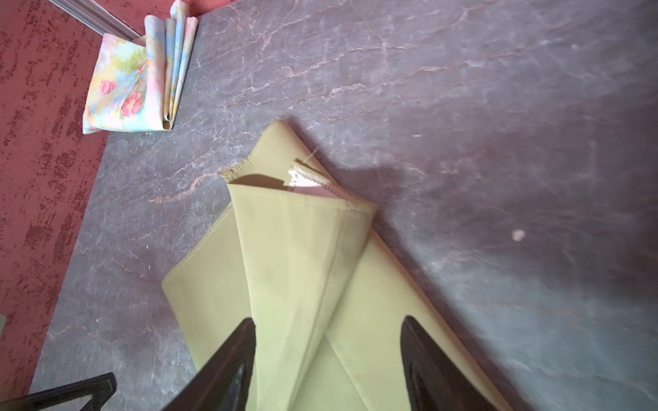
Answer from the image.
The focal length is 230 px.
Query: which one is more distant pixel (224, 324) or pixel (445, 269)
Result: Pixel (224, 324)
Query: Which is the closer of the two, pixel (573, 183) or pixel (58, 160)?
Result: Pixel (573, 183)
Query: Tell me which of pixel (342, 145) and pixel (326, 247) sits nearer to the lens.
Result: Pixel (326, 247)
